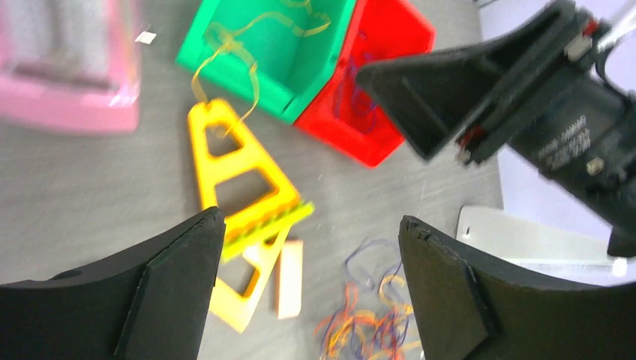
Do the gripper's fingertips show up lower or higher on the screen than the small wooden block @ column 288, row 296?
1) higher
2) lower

1) higher

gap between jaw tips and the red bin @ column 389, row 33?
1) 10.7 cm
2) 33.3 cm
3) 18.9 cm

2) 33.3 cm

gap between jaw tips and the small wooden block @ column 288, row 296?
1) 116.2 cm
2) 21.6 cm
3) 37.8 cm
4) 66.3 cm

2) 21.6 cm

